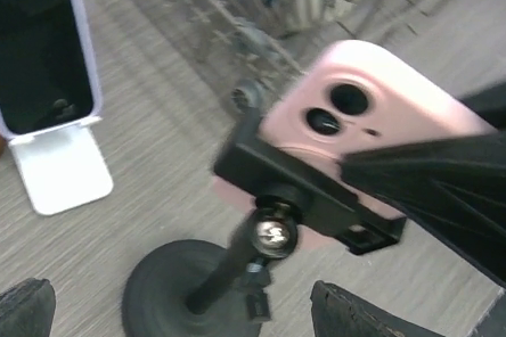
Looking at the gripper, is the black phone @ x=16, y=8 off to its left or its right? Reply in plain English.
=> The side of the gripper that the black phone @ x=16, y=8 is on is the left.
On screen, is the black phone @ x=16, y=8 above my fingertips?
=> Yes.
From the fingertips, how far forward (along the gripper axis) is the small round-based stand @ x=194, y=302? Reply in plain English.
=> In the pointing direction, the distance still to close between the jaws and the small round-based stand @ x=194, y=302 is 3.6 in.
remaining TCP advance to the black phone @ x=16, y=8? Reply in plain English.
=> The gripper's remaining advance to be level with the black phone @ x=16, y=8 is 8.0 in.
